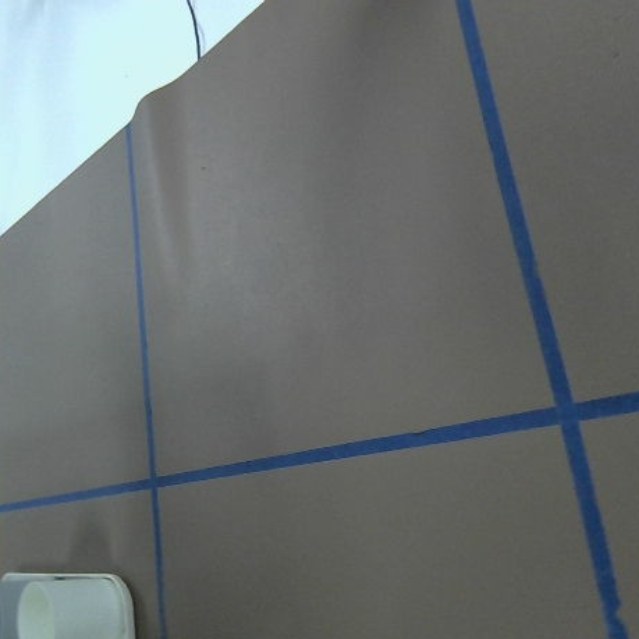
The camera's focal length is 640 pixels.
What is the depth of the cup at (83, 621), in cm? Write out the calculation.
Real size ≈ 10.0 cm
Edge pixels: (19, 626), (123, 618)
Size in pixels = sqrt((123 - 19)^2 + (626 - 618)^2) = 104 px
Distance = focal length * real size / size in pixels = 640 * 10.0 / 104 = 61.5 cm
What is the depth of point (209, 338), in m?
0.59
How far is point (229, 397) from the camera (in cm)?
55.9
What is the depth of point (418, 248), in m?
0.43
